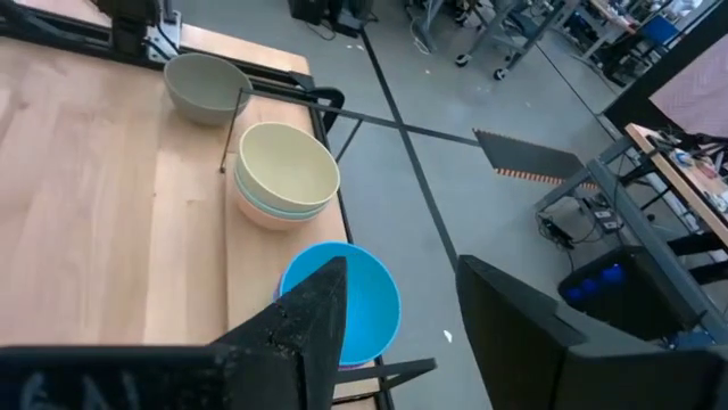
- Compute the depth of the point at (31, 288) in camera coordinates.
1: 424 cm 2: 43 cm 3: 93 cm 4: 198 cm
- 2
- Is the camera closer to the point at (135, 155) than to the point at (630, 320)?
1: Yes 2: No
- 1
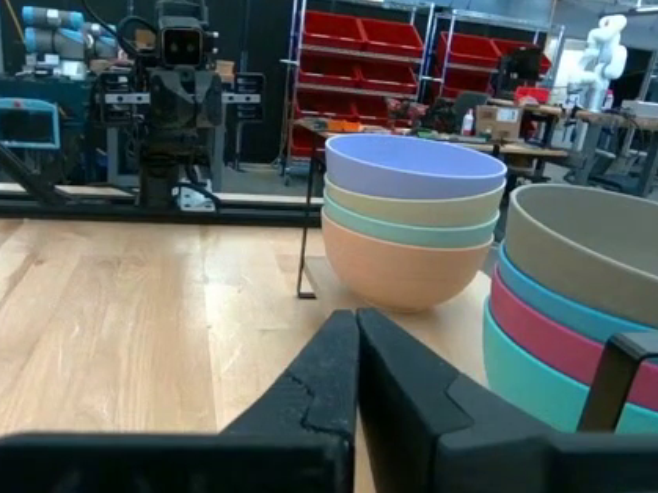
- Compute the depth of the point at (281, 60) in camera coordinates.
1: 459 cm 2: 257 cm
- 1
- Is the camera closer to the point at (156, 338) than to the point at (217, 116)?
1: No 2: Yes
- 2
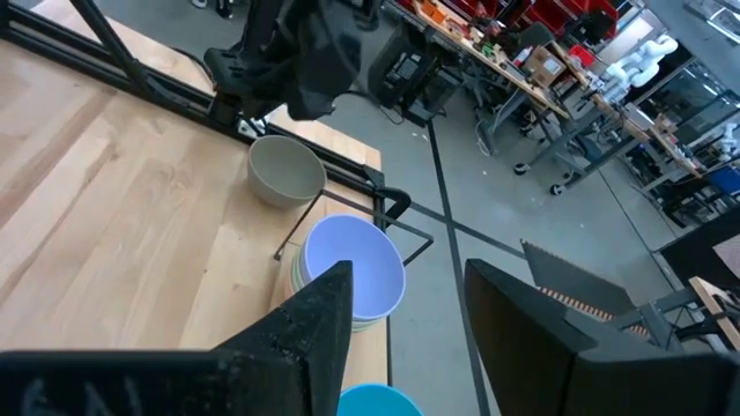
- Compute the depth of the point at (303, 108) in camera coordinates.
1: 4 cm 2: 10 cm 3: 21 cm 4: 46 cm
- 4
- Is the camera closer to the point at (454, 121) than to the point at (407, 105)?
1: No 2: Yes
- 1
